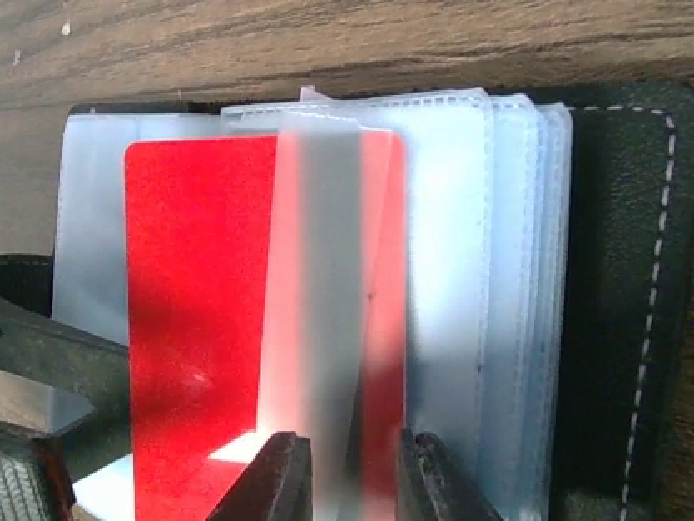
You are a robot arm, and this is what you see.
How much farther from the camera is the spot at 42,67 than the spot at 520,342, in centimetres?
Approx. 11.1 cm.

camera to the spot at 245,172 distance pls
Answer in centimetres.
Approx. 10.2 cm.

Range to the spot at 172,455, in centimetres?
Approx. 11.5 cm.

How far is the spot at 589,450 from where the picture was taken, in centimetres?
Approx. 8.1 cm.

Estimate depth: the spot at 609,243. Answer in centimetres.
Approx. 7.9 cm.

